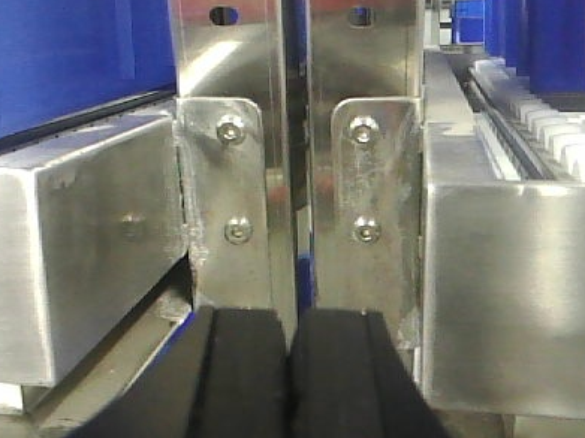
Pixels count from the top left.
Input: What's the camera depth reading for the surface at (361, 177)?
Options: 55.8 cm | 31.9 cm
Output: 31.9 cm
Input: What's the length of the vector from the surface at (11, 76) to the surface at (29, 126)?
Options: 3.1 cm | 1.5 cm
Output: 3.1 cm
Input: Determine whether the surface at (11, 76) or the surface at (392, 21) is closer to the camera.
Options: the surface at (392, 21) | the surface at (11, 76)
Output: the surface at (392, 21)
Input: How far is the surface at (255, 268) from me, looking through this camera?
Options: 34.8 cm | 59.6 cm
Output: 34.8 cm
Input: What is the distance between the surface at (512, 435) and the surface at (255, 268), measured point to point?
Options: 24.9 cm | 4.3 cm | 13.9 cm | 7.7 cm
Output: 13.9 cm
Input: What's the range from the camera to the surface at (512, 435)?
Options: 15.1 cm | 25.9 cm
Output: 25.9 cm
